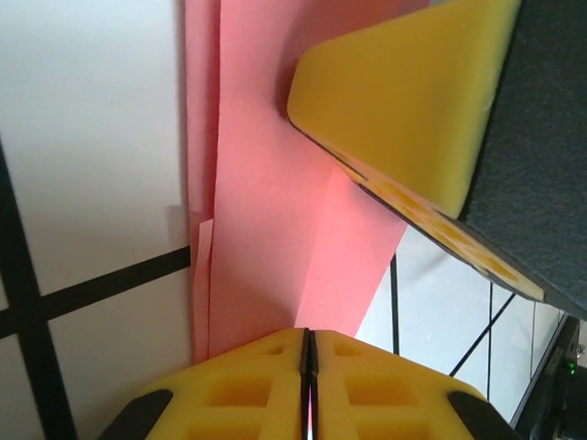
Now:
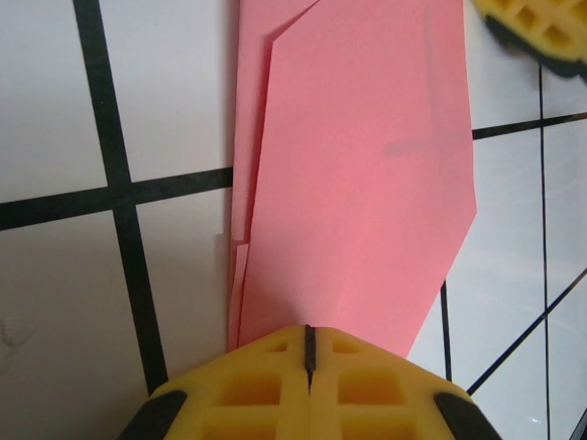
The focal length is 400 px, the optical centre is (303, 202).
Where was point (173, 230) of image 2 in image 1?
[98, 338]
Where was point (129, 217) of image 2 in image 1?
[40, 336]
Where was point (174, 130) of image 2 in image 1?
[96, 225]
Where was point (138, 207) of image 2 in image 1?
[51, 322]
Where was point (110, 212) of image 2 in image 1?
[14, 336]
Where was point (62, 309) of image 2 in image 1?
out of view
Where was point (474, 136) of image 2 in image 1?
hidden
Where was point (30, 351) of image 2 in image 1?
out of view
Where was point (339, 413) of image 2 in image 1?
on the gripper
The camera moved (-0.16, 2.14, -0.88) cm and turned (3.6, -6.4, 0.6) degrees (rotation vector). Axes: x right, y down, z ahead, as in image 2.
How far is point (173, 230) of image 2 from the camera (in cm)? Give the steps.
Same point in image 1: (98, 338)
Lens distortion: small
Corrected for the turn = (98, 338) rotated by (-3.6, 6.4, -0.6) degrees = (149, 361)
Shift in y = 361 - 230 = 131 px
Pixels from centre = 361 - 202 = 159 px
Depth = (focal length * move down - pixels from centre * move ahead) / shift = (400 * 2.14 - 159 * (-0.88)) / 131 = (856 - (-139.92)) / 131 = 995.92 / 131 = 7.6 cm
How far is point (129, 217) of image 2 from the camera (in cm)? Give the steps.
Same point in image 1: (40, 336)
Lens distortion: small
Corrected for the turn = (40, 336) rotated by (-3.6, 6.4, -0.6) degrees = (96, 357)
Shift in y = 357 - 217 = 140 px
Pixels from centre = 357 - 202 = 155 px
Depth = (focal length * move down - pixels from centre * move ahead) / shift = (400 * 2.14 - 155 * (-0.88)) / 140 = (856 - (-136.4)) / 140 = 992.4 / 140 = 7.1 cm
